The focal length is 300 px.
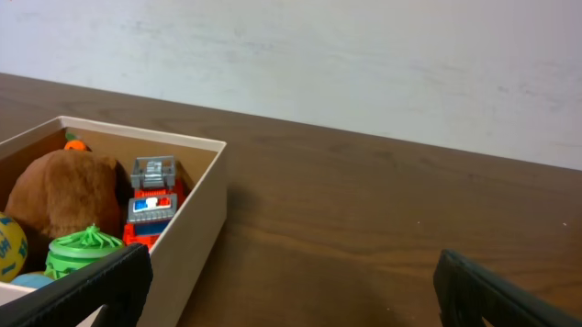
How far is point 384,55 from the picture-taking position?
53.2 centimetres

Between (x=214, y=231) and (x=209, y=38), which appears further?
(x=209, y=38)

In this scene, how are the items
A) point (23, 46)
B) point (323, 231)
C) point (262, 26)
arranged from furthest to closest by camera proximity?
point (23, 46) > point (262, 26) > point (323, 231)

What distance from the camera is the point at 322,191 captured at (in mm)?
421

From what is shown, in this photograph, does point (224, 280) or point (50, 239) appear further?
point (224, 280)

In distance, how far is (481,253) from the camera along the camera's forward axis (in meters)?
0.351

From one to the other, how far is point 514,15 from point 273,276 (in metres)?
0.548

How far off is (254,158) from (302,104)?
0.592ft

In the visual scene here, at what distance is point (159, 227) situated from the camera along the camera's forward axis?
250mm

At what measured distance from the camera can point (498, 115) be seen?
55.3cm

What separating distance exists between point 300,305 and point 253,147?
0.291 metres

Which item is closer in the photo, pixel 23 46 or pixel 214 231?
pixel 214 231

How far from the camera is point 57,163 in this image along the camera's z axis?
0.246 meters

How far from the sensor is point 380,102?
574mm

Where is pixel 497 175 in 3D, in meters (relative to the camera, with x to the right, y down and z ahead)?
(0.362, 0.022, 0.522)

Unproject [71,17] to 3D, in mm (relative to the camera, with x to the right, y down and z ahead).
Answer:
(-438, -290, 582)

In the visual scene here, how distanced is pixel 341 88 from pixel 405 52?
0.417ft

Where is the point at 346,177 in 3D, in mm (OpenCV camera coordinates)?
(85, 22, 460)

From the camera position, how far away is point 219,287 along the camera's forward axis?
0.897 ft

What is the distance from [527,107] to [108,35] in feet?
2.661

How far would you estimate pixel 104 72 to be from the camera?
628 millimetres

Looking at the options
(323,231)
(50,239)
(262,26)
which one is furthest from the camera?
(262,26)

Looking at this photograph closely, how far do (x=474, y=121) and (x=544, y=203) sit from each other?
18.2 centimetres
